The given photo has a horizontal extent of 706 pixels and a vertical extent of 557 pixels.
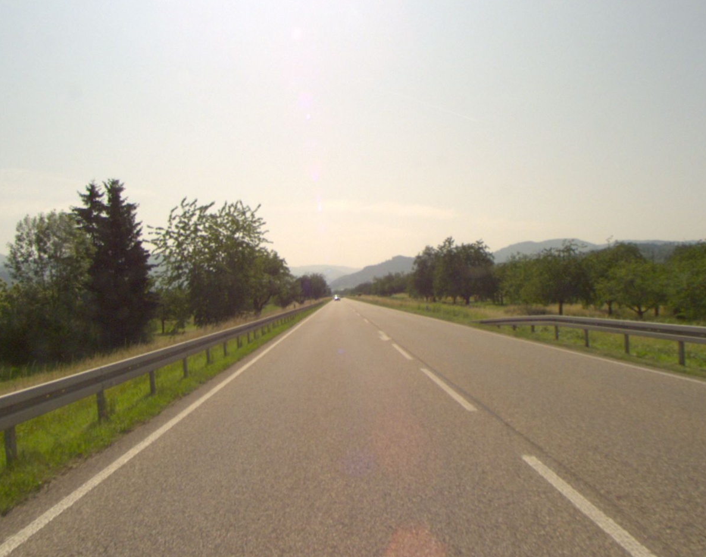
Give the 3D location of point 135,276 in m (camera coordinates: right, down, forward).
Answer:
(-19.20, -0.18, 46.65)

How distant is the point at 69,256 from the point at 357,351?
3054 cm

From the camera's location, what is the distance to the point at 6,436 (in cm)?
481

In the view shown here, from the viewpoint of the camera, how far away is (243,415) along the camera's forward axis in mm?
7726

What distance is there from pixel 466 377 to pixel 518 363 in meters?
2.40

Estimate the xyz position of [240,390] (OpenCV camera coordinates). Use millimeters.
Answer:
(-2130, 2076, 9893)

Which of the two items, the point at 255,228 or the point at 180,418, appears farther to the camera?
the point at 255,228

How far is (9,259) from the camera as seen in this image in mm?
38917

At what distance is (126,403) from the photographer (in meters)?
9.31

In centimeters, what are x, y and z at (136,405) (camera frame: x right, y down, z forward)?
(-367, 214, 890)

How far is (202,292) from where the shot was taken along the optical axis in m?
32.3

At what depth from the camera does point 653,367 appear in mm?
11639

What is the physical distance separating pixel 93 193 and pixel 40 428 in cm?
4831

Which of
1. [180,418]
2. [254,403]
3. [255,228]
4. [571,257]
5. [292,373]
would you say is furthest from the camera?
[571,257]

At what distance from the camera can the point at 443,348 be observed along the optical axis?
53.9ft

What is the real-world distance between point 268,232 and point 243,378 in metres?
28.7

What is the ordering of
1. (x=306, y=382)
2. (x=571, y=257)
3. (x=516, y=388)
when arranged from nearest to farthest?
(x=516, y=388), (x=306, y=382), (x=571, y=257)

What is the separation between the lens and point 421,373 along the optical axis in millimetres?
11285

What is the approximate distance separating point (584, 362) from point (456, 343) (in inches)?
215

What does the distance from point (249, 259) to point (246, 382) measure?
2495 centimetres

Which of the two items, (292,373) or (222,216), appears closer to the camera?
(292,373)

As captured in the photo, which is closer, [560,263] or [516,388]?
[516,388]

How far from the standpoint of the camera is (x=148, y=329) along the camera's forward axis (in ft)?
161
